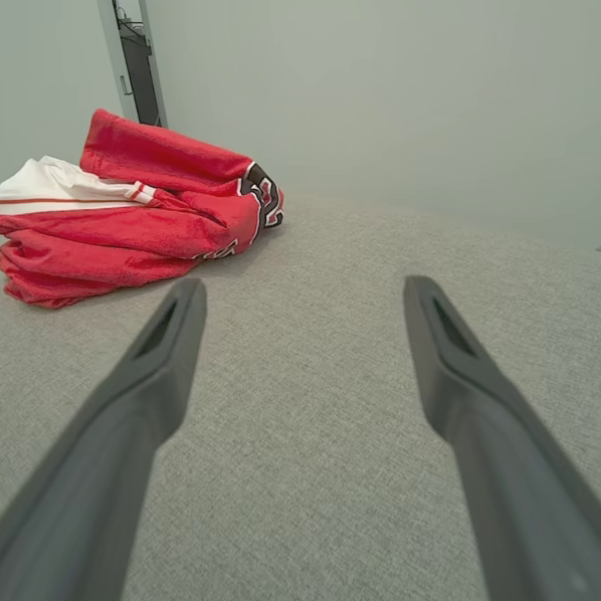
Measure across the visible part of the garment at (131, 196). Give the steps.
Actual size ≈ 15.6 cm
Edges: (110, 112), (153, 281)
Size in the image = √((153 − 110)² + (281 − 112)²) = 174 px
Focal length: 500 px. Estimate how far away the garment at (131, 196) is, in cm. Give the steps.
Distance = focal length × actual size ÷ size in the image = 500 × 15.6 ÷ 174 = 44.8 cm
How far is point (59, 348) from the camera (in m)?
0.364
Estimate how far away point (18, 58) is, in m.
0.813
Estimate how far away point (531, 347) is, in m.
0.305
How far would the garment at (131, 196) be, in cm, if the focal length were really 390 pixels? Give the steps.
Distance = focal length × actual size ÷ size in the image = 390 × 15.6 ÷ 174 = 35.0 cm
